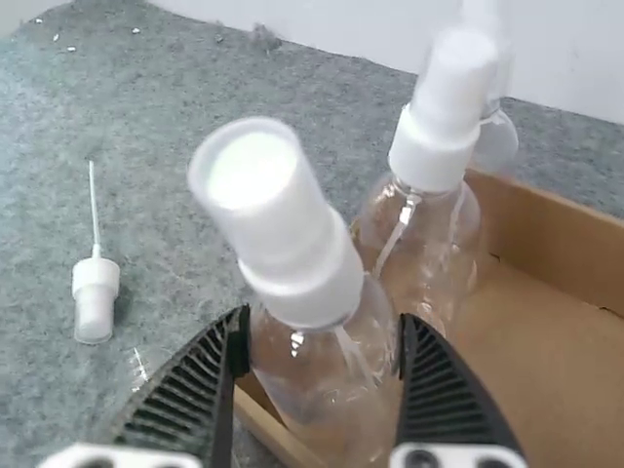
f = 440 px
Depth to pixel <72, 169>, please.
0.32 meters
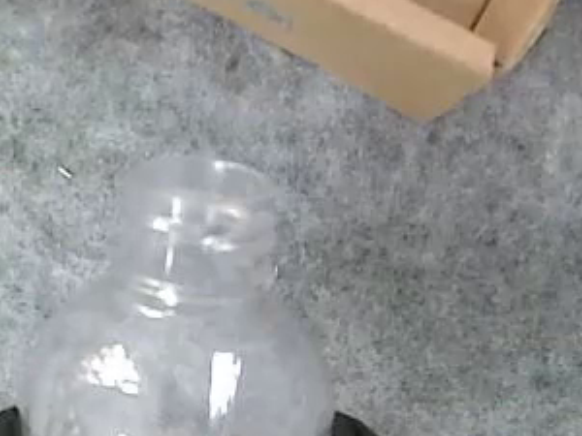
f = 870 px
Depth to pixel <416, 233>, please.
0.20 meters
